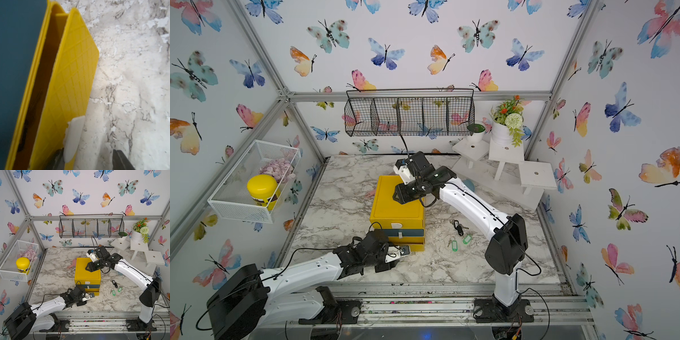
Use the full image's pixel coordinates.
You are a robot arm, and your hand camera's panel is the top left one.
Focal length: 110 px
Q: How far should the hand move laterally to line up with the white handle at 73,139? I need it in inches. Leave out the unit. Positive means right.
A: -0.5
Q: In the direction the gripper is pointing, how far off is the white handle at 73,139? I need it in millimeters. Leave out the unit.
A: 12
